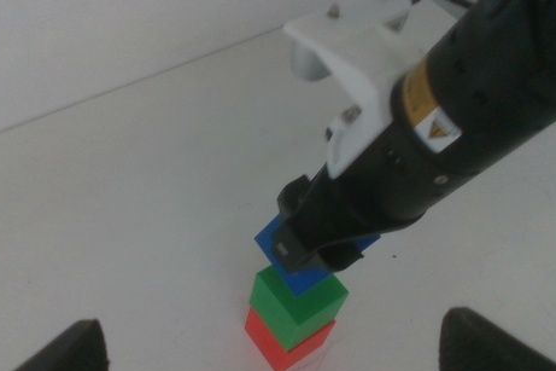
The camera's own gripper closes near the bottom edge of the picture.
Relative to the hand, does the green cube located at x=296, y=316 fall on the left or right? Format: JSON Answer: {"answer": "right"}
